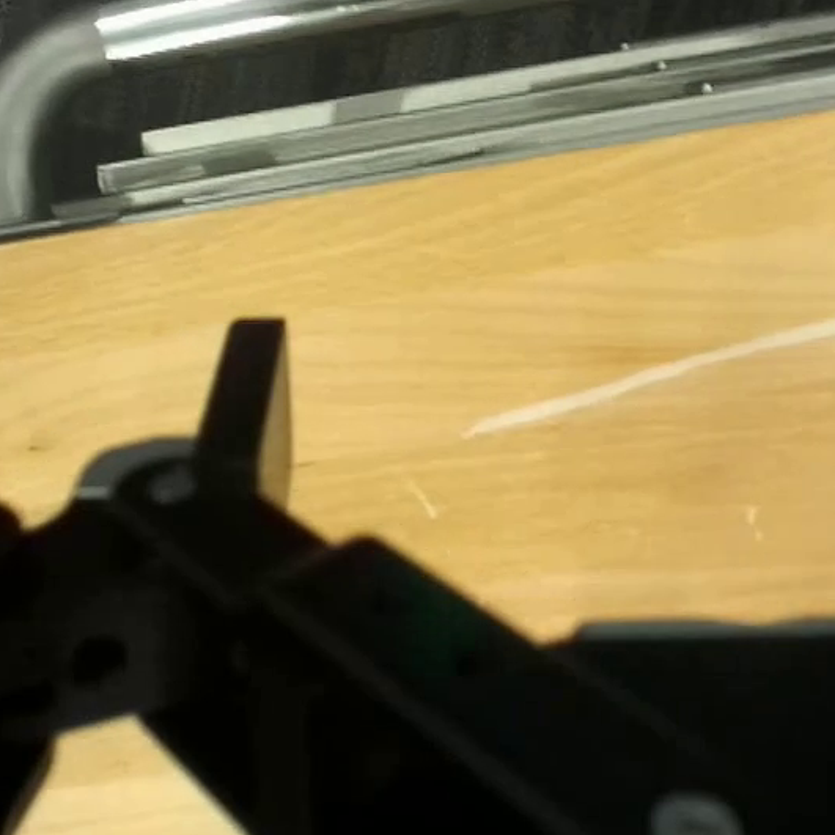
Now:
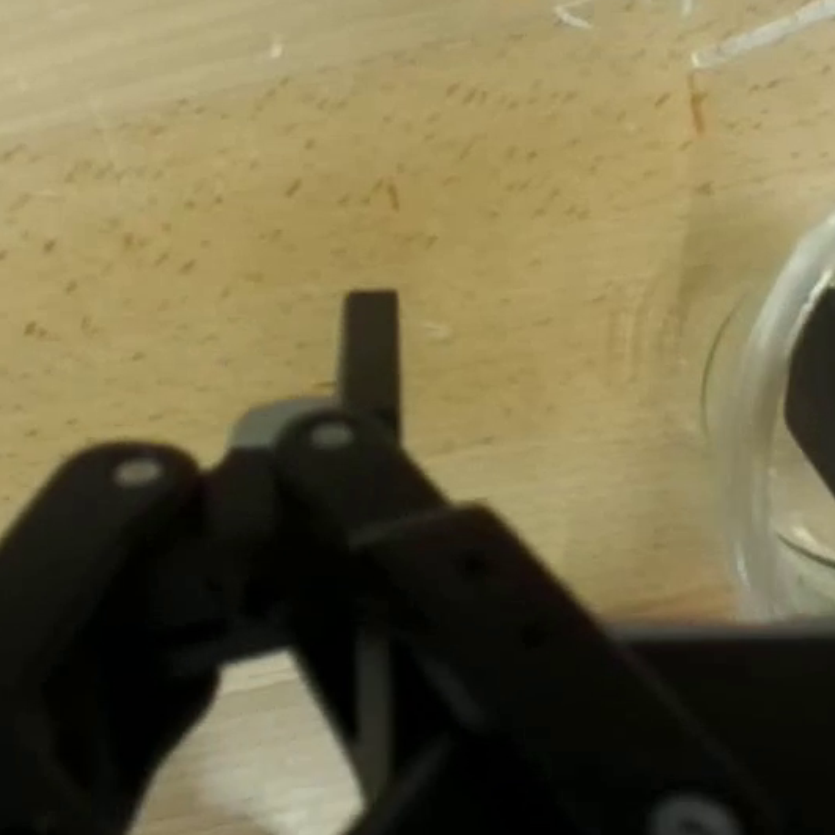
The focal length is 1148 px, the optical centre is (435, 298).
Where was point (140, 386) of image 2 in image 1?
out of view
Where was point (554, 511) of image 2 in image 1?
out of view
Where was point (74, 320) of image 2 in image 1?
out of view
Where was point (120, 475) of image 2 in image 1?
on the gripper
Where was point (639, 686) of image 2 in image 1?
on the gripper
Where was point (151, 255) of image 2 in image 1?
out of view
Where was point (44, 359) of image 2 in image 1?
out of view
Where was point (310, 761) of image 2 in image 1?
out of view
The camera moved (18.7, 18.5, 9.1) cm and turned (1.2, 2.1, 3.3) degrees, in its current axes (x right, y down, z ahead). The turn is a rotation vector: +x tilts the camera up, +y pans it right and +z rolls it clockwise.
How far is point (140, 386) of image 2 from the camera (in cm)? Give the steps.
In image 1: out of view, so can't triangulate
Estimated depth ≈ 24.5 cm
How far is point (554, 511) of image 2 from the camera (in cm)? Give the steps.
In image 1: out of view, so can't triangulate
Estimated depth ≈ 25.1 cm
